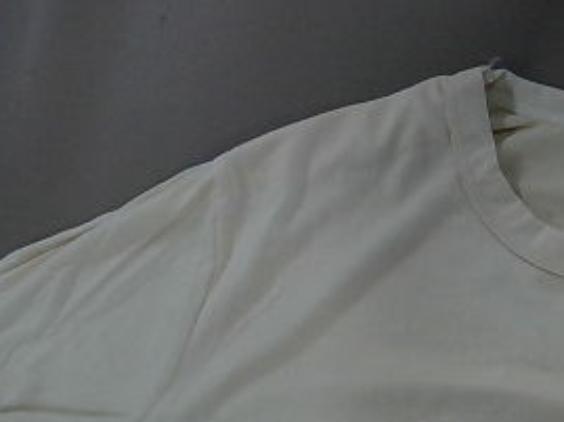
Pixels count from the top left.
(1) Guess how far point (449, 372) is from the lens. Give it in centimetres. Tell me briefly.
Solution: The distance from the camera to point (449, 372) is 40.7 centimetres.
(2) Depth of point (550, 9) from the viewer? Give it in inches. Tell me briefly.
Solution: Along the camera's viewing axis, point (550, 9) is 17.1 inches out.
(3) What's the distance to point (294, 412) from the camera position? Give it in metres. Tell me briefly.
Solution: Point (294, 412) is at a depth of 0.426 metres.
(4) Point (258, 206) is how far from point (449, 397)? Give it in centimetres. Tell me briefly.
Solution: The 3D distance between point (449, 397) and point (258, 206) comes to 12.6 centimetres.
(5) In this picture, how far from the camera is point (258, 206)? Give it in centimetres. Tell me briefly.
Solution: In camera coordinates, point (258, 206) has a depth of 46.1 centimetres.
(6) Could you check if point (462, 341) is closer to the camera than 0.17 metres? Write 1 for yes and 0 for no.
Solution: 0
